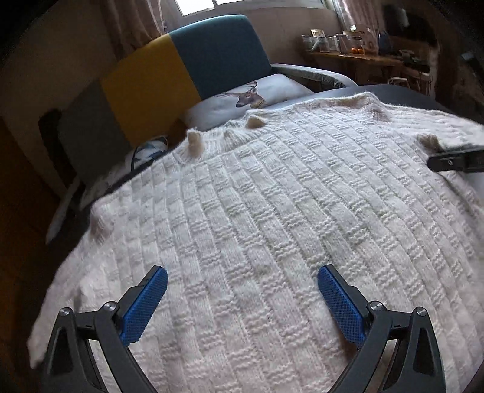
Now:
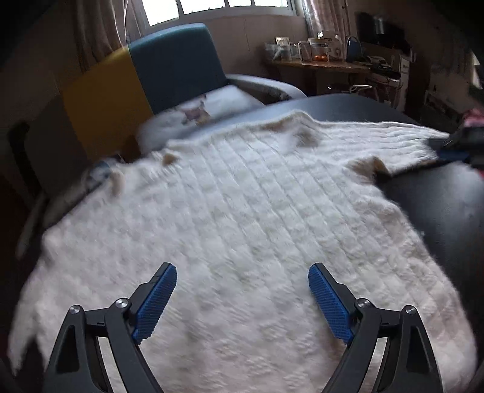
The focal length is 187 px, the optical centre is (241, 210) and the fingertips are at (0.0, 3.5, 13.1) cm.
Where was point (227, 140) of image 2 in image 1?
[309, 111]
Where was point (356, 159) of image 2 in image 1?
[422, 133]
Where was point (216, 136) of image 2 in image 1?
[298, 107]
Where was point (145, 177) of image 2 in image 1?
[232, 138]
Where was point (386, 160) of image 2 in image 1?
[440, 139]
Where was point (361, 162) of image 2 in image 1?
[426, 137]
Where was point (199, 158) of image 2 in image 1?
[287, 125]
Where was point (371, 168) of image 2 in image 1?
[434, 143]
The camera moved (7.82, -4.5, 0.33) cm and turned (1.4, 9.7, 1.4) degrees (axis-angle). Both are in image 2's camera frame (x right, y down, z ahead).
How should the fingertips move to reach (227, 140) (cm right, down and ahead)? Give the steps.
Match in image 1: (309, 111)
Lens distortion: too large to triangulate
Estimated depth ≈ 25.5 cm
Right of the camera ≈ -2.1 cm
Down from the camera ≈ -10.0 cm
Offset = (right, down, depth) - fingertips = (-2.1, -10.0, 25.5) - (0.0, 3.5, 13.1) = (-2.1, -13.5, 12.4) cm
Is that point where the fingertips would close? no
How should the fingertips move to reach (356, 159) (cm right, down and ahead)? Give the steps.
Match in image 1: (422, 133)
Lens distortion: too large to triangulate
Estimated depth ≈ 17.7 cm
Right of the camera ≈ 12.9 cm
Down from the camera ≈ -5.8 cm
Offset = (right, down, depth) - fingertips = (12.9, -5.8, 17.7) - (0.0, 3.5, 13.1) = (12.9, -9.3, 4.6) cm
Is that point where the fingertips would close? no
